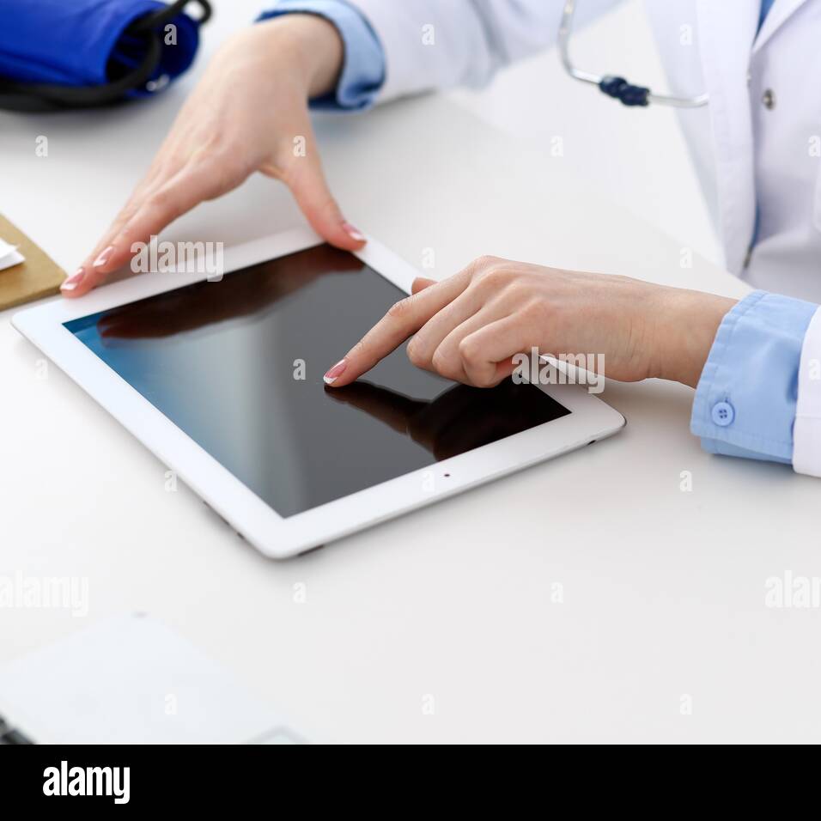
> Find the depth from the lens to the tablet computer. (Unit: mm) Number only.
804
